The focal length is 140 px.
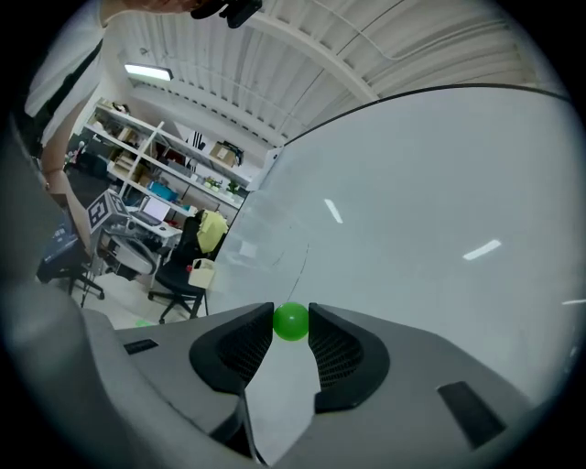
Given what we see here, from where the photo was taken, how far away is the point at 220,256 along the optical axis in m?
0.651

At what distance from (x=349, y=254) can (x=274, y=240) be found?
8.03 inches

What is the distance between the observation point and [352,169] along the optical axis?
0.256m

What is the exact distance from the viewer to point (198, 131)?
227.0cm

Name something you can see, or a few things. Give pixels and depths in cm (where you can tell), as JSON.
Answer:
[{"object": "small round green magnet", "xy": [291, 321], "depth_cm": 9.6}, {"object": "big whiteboard", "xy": [439, 212]}]

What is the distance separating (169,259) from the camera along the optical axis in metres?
1.364

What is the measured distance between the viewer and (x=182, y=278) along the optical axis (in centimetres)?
117.3

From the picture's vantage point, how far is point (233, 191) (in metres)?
2.085

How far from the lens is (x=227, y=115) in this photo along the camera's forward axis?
2073mm

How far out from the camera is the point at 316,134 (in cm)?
45.0

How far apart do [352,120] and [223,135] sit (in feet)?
10.005

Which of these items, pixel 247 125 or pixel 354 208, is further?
pixel 247 125

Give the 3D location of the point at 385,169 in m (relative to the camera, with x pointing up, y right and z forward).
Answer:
(0.110, 0.159, 0.201)

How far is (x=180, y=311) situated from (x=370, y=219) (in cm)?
198.1

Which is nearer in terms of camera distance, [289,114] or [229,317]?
[229,317]

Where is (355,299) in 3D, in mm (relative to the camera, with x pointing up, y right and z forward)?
(-87, 81, 160)

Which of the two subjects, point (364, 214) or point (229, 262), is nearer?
point (364, 214)

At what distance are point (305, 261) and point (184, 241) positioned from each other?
1.785 meters
